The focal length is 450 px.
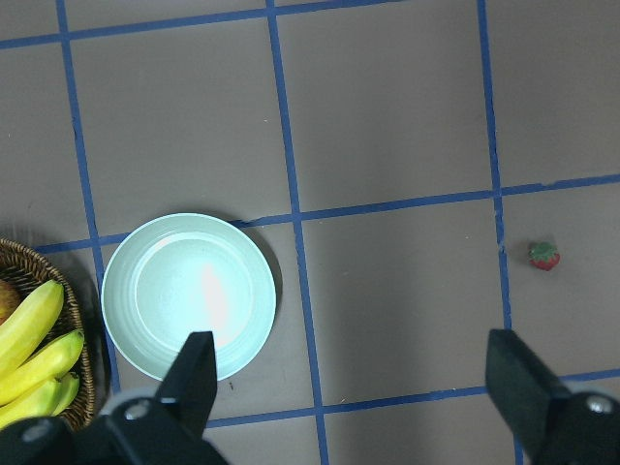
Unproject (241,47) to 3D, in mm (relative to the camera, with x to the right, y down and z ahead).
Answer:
(-86, -207, 513)

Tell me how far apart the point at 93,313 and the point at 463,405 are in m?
0.457

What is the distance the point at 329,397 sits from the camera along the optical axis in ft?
1.794

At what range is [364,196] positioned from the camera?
0.528 meters

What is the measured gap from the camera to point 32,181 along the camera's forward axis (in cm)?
52.0

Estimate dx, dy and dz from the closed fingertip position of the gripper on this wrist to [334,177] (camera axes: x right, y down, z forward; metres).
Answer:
(0.008, -0.100, 0.367)

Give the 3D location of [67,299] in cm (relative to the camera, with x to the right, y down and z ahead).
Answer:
(-27.4, 7.6, 49.4)

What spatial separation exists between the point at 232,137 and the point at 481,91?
0.292 metres

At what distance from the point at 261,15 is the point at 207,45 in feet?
0.227

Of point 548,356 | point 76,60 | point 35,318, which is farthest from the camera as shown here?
point 548,356

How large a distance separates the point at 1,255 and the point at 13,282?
35 millimetres

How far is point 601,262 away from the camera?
54.2cm

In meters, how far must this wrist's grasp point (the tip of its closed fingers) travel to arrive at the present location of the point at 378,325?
0.394

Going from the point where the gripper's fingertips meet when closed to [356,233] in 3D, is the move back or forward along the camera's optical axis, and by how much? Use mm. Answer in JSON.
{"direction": "forward", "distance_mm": 373}

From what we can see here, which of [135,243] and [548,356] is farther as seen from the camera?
[548,356]

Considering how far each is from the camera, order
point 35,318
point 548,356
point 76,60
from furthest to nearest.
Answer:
point 548,356, point 76,60, point 35,318

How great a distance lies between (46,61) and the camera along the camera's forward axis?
1.674 feet

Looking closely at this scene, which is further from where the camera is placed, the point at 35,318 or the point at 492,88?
the point at 492,88

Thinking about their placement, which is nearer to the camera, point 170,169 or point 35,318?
point 35,318

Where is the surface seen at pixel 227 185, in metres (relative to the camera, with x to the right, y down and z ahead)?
(-0.105, -0.052, 0.524)

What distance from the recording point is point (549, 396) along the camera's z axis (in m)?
0.108

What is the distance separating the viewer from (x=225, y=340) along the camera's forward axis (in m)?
0.530

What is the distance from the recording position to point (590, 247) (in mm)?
540

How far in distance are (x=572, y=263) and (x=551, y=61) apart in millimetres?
237

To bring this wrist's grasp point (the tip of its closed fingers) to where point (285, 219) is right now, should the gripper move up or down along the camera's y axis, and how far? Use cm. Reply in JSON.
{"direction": "up", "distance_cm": 5.2}

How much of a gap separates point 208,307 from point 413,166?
289 mm

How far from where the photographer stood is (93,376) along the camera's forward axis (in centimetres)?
53.7
